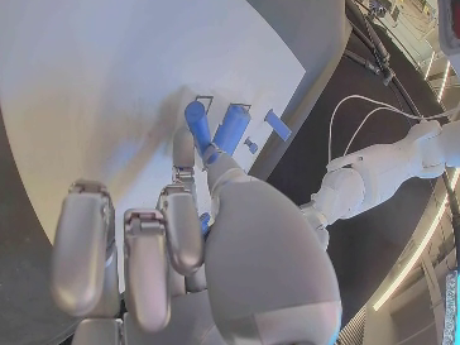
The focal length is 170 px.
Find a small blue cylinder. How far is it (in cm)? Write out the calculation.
Pixel: (230, 130)
Opposite edges: (223, 123), (243, 134)
Apparent span = √((243 − 223)² + (134 − 123)²) = 23 px
Real span ≈ 2.1 cm
Distance from the camera = focal length × real span / apparent span = 170 × 2.1 / 23 = 15.5 cm
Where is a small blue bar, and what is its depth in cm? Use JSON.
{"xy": [273, 120], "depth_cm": 24.0}
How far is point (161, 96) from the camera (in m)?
0.11
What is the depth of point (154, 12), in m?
0.07
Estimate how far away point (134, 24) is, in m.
0.07
